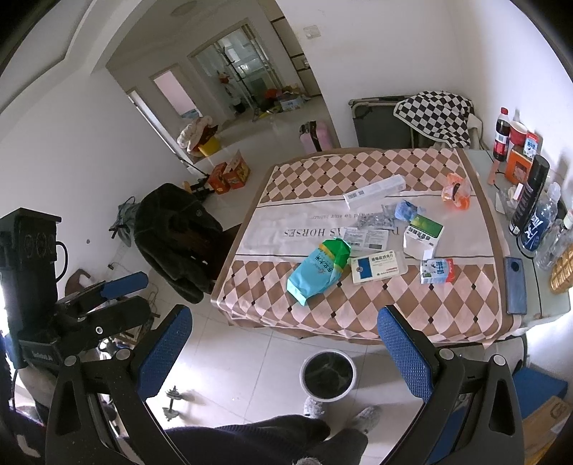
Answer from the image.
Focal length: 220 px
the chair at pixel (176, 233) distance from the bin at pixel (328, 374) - 113.4 cm
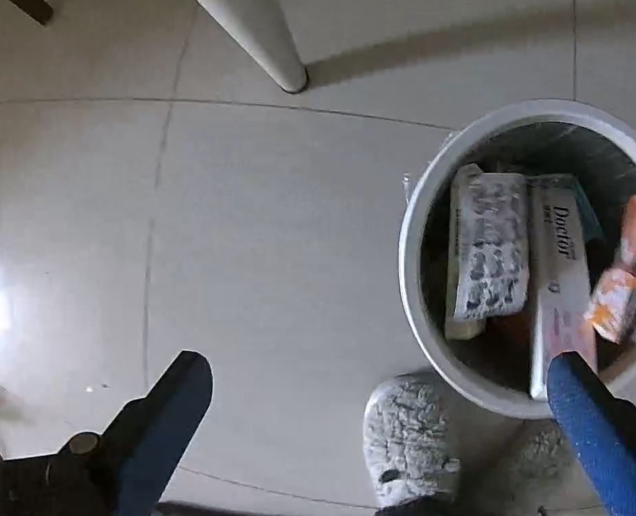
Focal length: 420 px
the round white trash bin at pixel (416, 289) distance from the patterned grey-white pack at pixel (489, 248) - 6.6 cm
